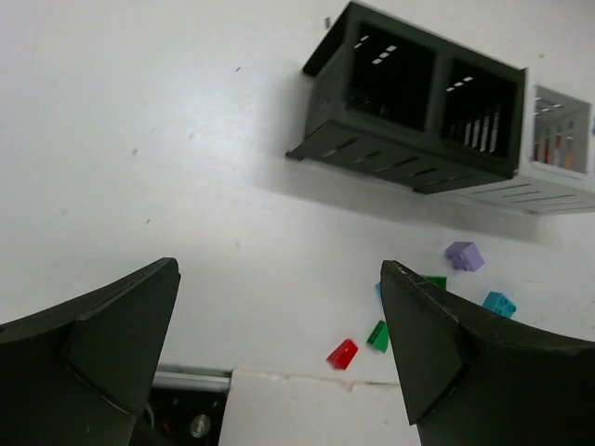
If the gripper pulled the green brick @ (376, 341) sideways toward itself, which way would the green brick @ (376, 341) slide, right or left, from the camera's view?

left

To move the lilac brick @ (463, 255) toward the middle of the image, do I slide it right or left?

left

A lid slides in horizontally and hides the light blue lego @ (496, 302) only after hiding the green brick @ (376, 341). From which side of the image does it enter: left or right?

left

Which edge of the light blue lego @ (496, 302), left or right as the camera sees it, should a person grab to hold it at the end nearest the gripper?

left

